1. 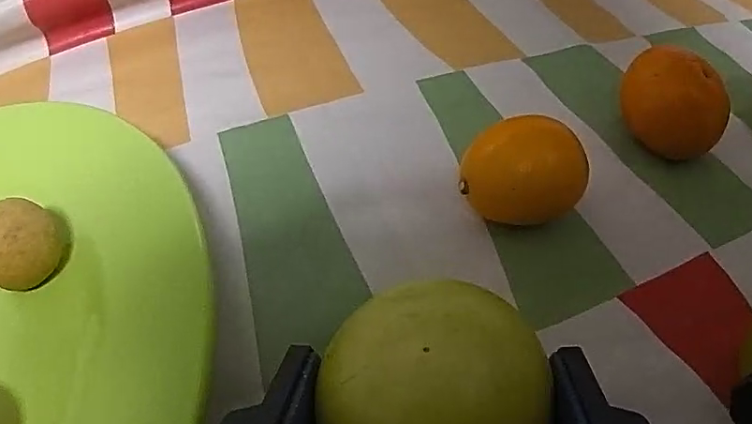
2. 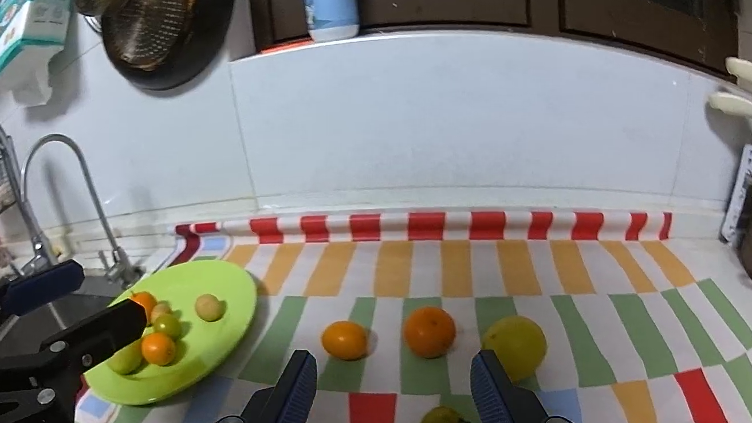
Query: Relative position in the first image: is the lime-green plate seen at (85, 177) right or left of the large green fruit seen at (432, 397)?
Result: Left.
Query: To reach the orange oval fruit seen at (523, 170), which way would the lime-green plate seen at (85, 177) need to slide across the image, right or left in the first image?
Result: Right.
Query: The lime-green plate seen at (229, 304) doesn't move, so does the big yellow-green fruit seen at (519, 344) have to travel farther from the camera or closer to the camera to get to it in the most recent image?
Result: Farther.
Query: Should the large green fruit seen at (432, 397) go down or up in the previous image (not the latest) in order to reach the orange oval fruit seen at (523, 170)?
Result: Up.
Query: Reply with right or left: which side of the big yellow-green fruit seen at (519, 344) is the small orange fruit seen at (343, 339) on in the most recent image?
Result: Left.
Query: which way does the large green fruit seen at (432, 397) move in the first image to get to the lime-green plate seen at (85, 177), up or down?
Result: Up.
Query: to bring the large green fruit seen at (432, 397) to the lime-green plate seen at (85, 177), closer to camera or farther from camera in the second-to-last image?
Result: Farther.
